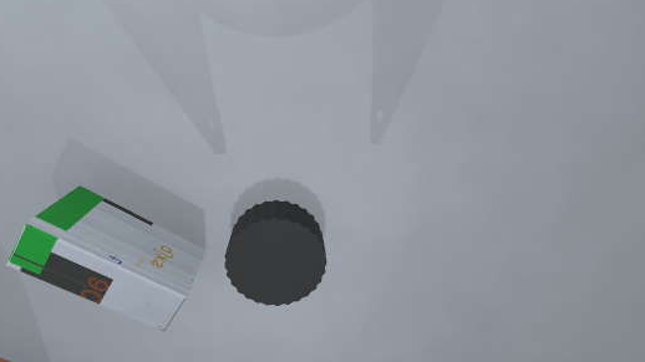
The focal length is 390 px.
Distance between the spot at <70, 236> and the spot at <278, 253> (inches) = 3in
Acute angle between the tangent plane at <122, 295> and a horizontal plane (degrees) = 0°
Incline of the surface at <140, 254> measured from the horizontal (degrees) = 90°
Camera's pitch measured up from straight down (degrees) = 19°
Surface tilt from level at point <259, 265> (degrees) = 0°
